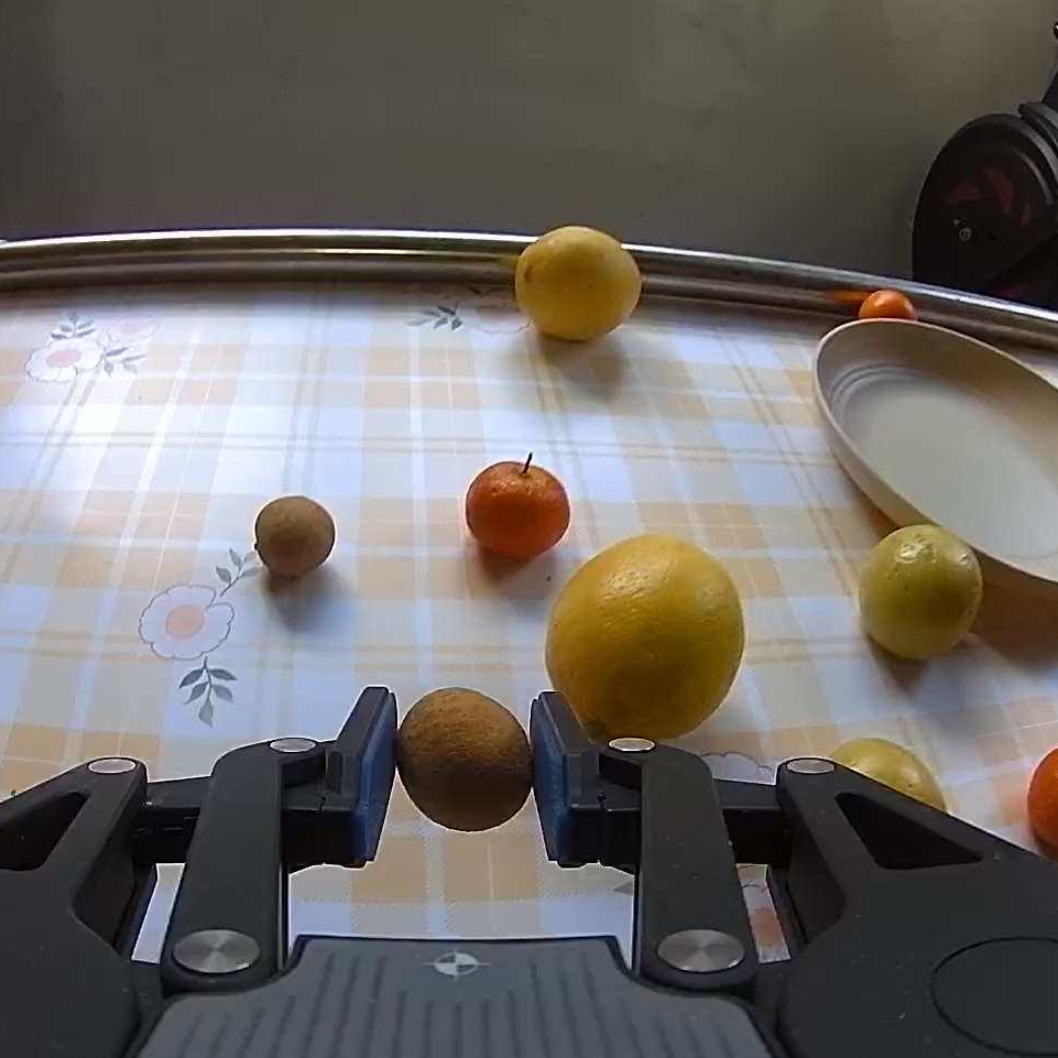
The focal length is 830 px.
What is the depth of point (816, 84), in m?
1.23
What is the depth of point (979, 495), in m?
0.33
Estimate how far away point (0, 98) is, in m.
1.15
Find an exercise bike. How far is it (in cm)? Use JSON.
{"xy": [1024, 200], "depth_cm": 101.8}
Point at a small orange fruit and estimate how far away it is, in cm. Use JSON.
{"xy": [884, 305], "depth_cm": 41.0}
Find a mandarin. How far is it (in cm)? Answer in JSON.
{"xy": [517, 508], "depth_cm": 27.2}
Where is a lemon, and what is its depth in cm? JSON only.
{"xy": [577, 281], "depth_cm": 36.3}
